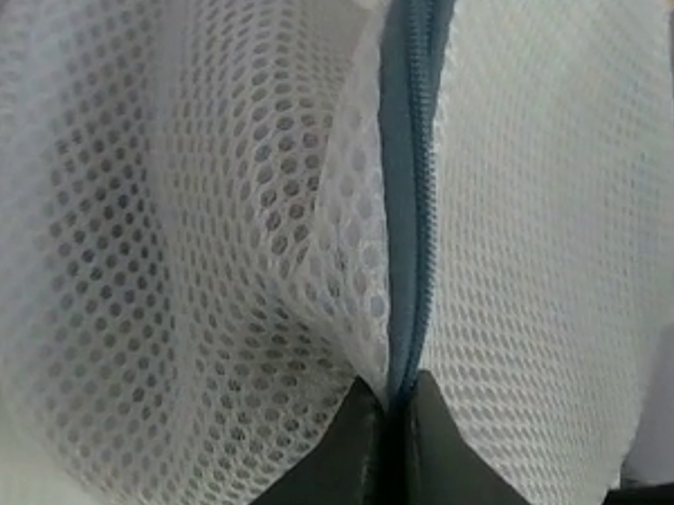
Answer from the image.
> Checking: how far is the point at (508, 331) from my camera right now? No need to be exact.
The depth is 19 centimetres.
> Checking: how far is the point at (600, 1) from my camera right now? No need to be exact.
The depth is 21 centimetres.
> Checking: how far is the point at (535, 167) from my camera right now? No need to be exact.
The depth is 20 centimetres.
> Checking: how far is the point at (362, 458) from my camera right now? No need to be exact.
The depth is 10 centimetres.
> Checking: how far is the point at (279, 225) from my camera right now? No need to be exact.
The depth is 15 centimetres.
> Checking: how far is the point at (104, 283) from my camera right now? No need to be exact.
The depth is 18 centimetres.
